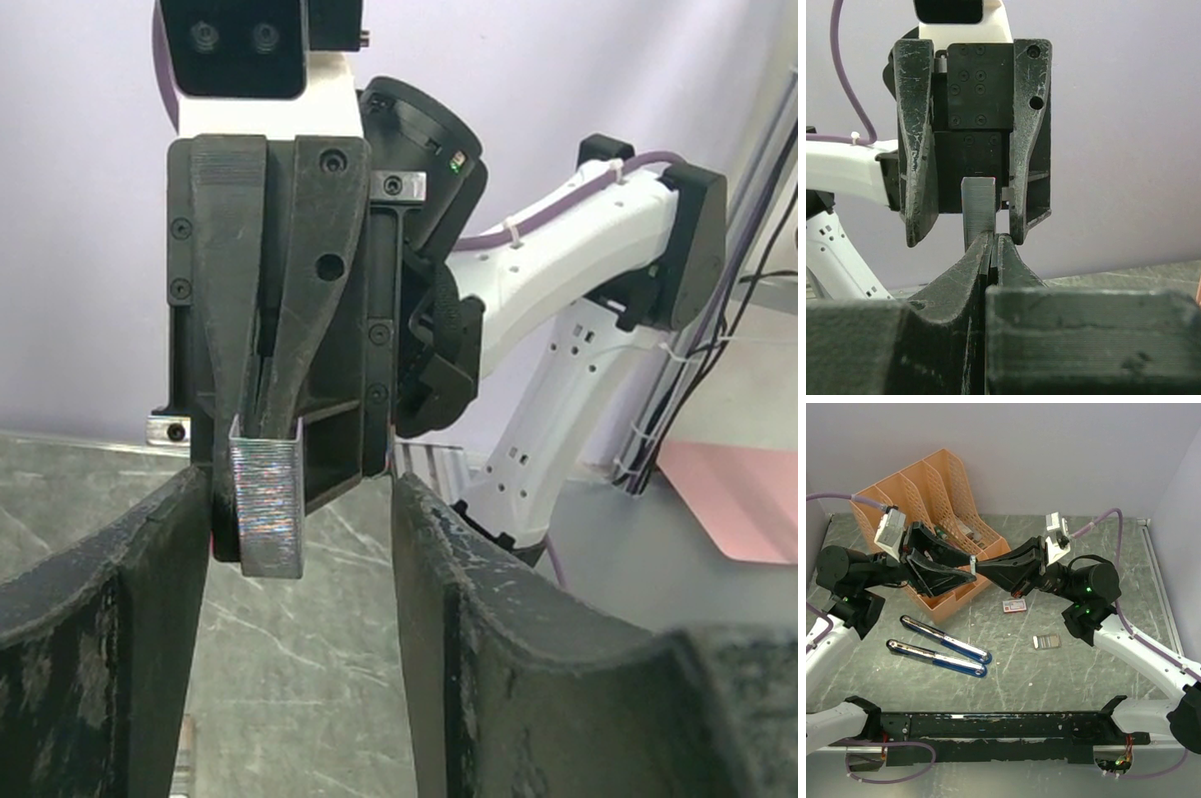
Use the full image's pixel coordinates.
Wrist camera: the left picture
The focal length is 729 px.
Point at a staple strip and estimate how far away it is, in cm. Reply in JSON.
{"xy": [266, 504], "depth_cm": 14.8}
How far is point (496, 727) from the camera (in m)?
0.074
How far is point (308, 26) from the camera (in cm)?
21.5
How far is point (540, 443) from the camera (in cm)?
54.1
